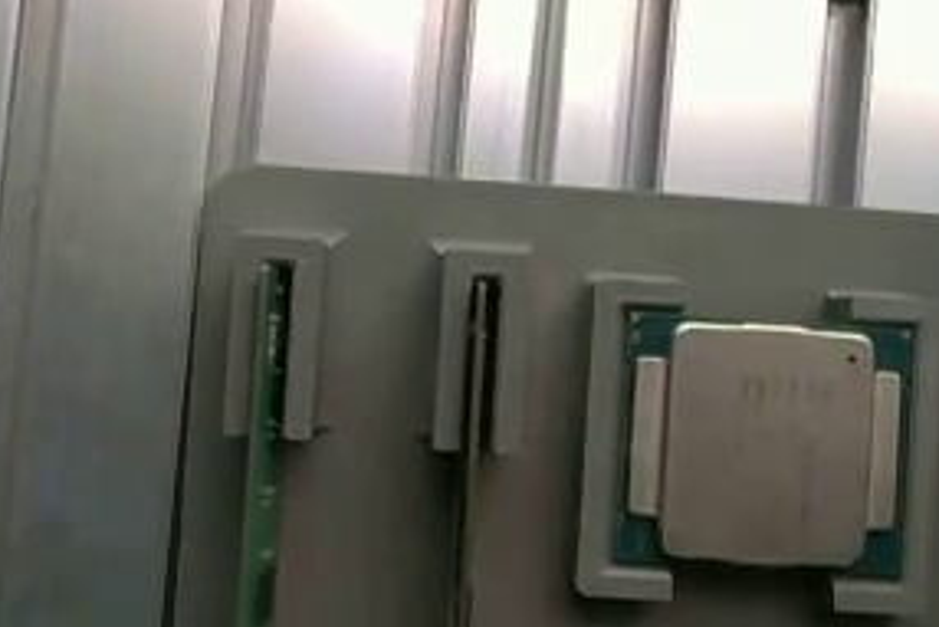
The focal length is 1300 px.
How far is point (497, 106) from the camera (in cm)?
25.5
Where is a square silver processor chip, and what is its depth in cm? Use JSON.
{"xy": [769, 415], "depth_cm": 23.3}
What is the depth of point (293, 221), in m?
0.25
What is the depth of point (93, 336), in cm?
25.0
